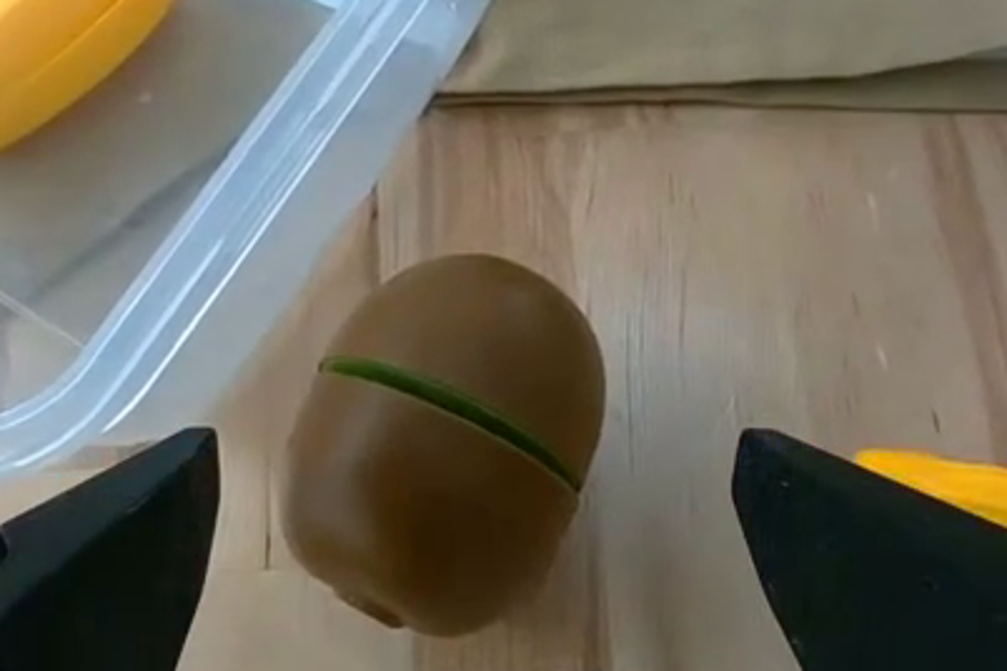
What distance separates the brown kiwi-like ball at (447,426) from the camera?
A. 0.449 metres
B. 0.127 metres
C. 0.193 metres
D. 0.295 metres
B
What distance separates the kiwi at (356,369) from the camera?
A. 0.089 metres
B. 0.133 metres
B
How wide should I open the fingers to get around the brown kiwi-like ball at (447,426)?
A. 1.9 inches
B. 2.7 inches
A
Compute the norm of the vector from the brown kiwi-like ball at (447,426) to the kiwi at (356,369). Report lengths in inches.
0.7 inches
